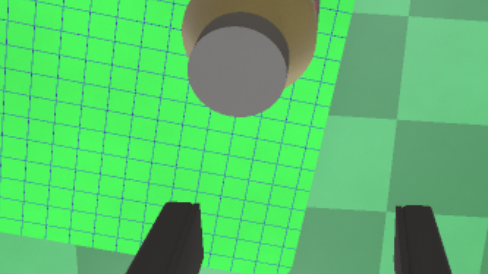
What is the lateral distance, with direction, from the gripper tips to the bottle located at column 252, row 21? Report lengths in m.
left by 0.020 m
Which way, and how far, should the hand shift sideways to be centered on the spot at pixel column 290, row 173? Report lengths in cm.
left by 1.9 cm
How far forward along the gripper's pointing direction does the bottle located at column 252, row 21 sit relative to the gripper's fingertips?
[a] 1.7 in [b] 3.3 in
[b]
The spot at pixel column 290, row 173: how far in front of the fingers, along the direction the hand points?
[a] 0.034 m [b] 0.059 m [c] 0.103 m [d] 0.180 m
[d]
